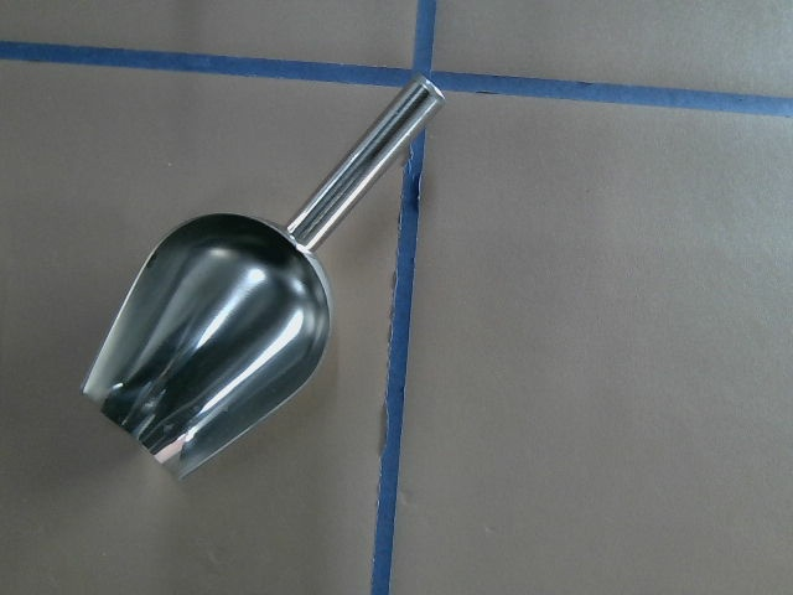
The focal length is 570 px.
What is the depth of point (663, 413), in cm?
31.6
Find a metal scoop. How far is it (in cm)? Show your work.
Pixel: (221, 329)
Opposite edges: (120, 425), (441, 103)
Size in pixels = √((441 − 120)² + (425 − 103)²) = 455 px
Physical size ≈ 23.0 cm
Distance from the camera = focal length × physical size / size in pixels = 570 × 23.0 / 455 = 28.8 cm
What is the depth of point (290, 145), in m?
0.31
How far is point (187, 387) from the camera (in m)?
0.29
